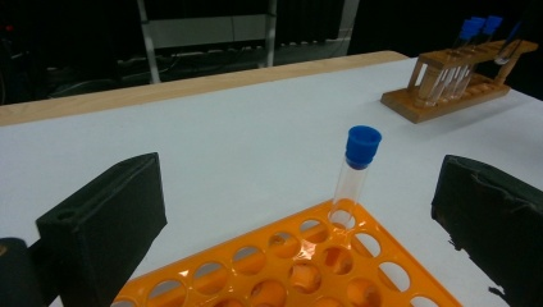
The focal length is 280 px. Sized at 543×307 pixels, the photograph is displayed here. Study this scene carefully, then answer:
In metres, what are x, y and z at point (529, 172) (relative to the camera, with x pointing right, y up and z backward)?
(0.296, -0.020, -0.317)

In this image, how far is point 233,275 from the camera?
0.486ft

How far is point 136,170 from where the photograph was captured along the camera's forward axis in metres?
0.07

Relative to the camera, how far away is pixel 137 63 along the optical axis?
6.584ft

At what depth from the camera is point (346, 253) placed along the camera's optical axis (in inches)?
6.50

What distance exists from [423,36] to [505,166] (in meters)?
1.03

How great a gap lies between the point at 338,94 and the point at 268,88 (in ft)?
0.36

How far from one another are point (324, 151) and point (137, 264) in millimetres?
265

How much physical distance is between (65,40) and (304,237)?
1.89 m

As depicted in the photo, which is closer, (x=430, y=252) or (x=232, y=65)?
(x=430, y=252)

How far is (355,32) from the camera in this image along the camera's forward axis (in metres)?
1.51

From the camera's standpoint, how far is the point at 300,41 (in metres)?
2.52

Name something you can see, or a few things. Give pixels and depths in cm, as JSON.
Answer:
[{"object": "orange rack", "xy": [301, 265], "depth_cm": 15.8}, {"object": "wooden rack", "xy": [447, 94], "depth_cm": 40.5}]

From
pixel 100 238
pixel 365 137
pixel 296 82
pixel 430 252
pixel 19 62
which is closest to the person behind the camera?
pixel 100 238

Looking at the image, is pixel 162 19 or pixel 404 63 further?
pixel 162 19

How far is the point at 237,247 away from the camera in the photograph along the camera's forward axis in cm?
16.1

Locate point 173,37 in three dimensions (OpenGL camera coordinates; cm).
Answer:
(-57.0, 67.8, -160.8)

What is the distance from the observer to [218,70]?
1983 mm
